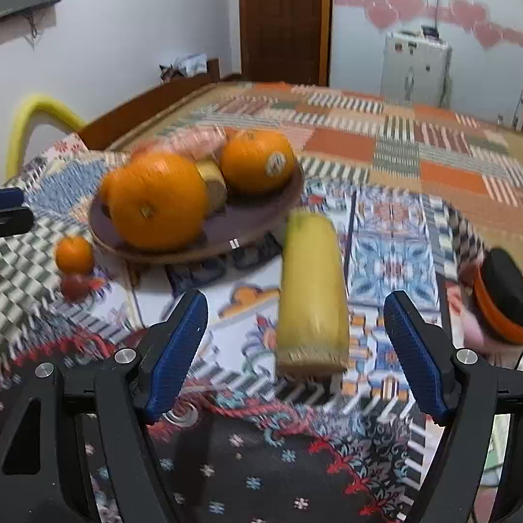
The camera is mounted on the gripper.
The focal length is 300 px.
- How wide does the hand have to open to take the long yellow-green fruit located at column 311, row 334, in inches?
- 1.3 inches
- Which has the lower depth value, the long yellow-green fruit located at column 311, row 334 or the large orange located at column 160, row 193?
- the long yellow-green fruit
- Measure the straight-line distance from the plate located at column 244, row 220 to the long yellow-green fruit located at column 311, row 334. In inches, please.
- 4.7 inches
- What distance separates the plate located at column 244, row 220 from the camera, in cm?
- 22.7 centimeters
